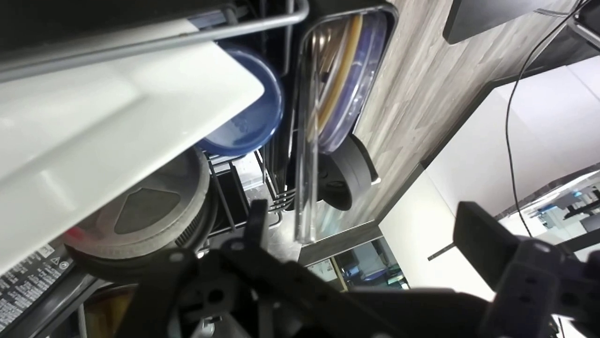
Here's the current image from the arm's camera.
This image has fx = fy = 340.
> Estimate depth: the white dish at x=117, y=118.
14.3 centimeters.
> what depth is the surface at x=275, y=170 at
34.4 centimeters.
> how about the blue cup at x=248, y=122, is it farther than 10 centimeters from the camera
Yes.
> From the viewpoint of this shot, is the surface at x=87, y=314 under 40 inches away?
Yes.
